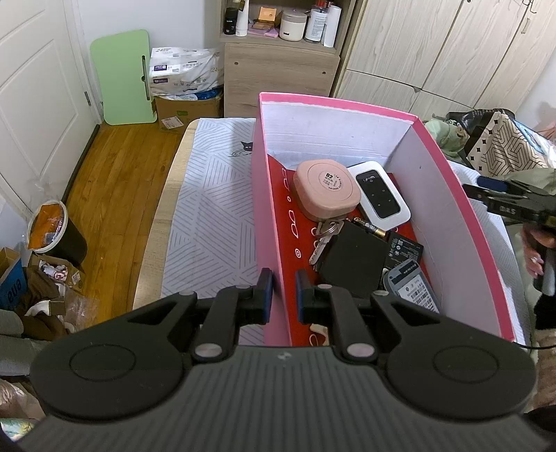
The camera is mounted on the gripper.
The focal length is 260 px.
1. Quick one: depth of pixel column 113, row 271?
34.3 in
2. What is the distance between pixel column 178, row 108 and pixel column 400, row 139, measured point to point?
45.7 in
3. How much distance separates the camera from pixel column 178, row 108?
45.3 in
